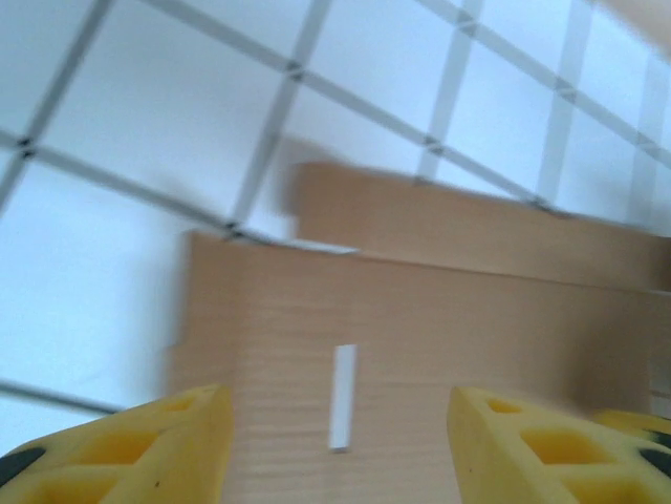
Need depth of the cardboard at (451, 315) from the camera. Reply in plain English.
Answer: It's about 26.0 cm away.
Which is nearer in depth, point (329, 383) or point (578, 186)? Reply in plain English.
Answer: Point (329, 383), by the look of it.
Which of these is closer to the viewer: point (76, 255) or point (379, 105)? Reply in plain English.
Answer: The closer one is point (76, 255).
What's the depth to the narrow slit at (342, 397)? Reply in plain English.
Answer: About 22.9 cm.
How far from point (379, 105) is the cardboard at (451, 315)? Reply in plain English.
Answer: Estimated: 13.9 cm.
